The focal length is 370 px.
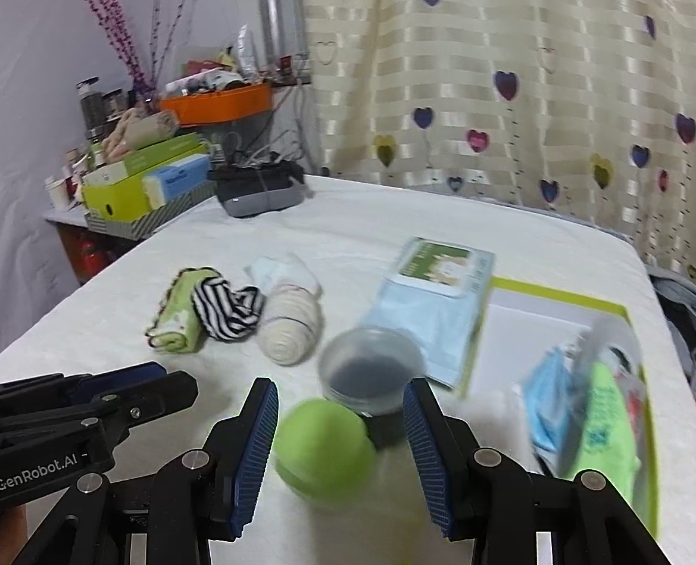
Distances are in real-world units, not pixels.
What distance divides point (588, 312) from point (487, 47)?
0.583m

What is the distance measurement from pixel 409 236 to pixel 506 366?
252 millimetres

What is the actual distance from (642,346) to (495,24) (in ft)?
2.091

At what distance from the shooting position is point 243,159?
57.4 centimetres

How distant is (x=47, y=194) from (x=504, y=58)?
4.379 ft

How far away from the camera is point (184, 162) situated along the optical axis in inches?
25.75

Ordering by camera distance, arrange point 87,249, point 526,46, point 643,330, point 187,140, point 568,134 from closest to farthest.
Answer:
point 643,330 → point 526,46 → point 568,134 → point 187,140 → point 87,249

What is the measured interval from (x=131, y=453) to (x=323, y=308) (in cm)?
23.2

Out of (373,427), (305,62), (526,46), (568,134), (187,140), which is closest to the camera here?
(373,427)

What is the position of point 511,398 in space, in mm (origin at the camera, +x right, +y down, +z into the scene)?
(95, 66, 191)

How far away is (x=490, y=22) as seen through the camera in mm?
559

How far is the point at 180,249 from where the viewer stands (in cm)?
51.2

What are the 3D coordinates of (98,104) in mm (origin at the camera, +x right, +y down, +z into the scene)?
(-836, -616, 922)

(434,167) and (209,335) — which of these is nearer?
(209,335)

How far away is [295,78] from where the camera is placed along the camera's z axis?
2.794 ft

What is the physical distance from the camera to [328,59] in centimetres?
63.0

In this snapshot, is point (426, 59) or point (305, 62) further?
point (305, 62)

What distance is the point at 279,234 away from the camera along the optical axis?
0.524 metres

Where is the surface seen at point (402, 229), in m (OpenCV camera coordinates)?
(0.077, -0.075, 0.511)

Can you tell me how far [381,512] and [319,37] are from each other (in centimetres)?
75.6

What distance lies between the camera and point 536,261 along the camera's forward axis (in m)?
0.428

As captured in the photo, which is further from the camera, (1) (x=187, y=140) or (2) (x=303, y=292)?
(1) (x=187, y=140)

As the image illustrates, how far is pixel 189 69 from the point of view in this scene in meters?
0.794
